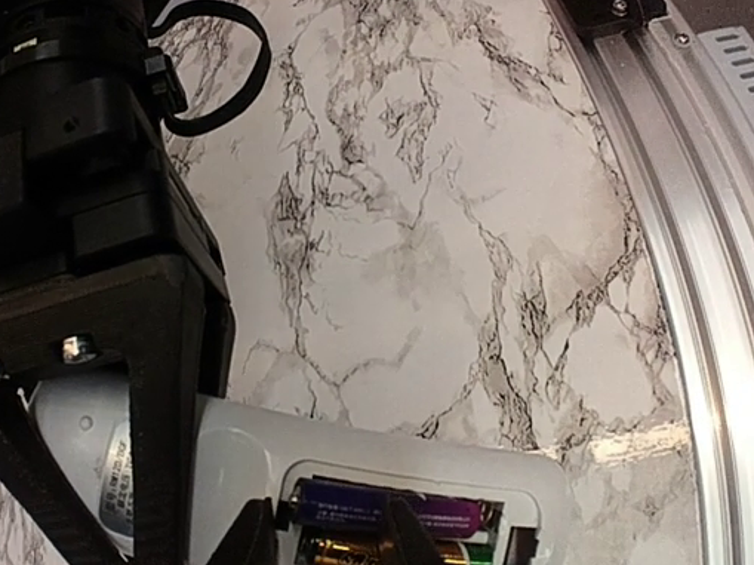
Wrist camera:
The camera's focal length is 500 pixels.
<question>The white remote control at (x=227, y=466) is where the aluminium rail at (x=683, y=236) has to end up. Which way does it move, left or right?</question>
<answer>Left.</answer>
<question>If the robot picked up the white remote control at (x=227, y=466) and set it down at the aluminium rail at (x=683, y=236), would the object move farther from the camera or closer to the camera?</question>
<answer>Farther.</answer>
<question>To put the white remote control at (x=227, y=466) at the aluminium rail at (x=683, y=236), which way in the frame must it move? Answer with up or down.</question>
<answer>Up.</answer>
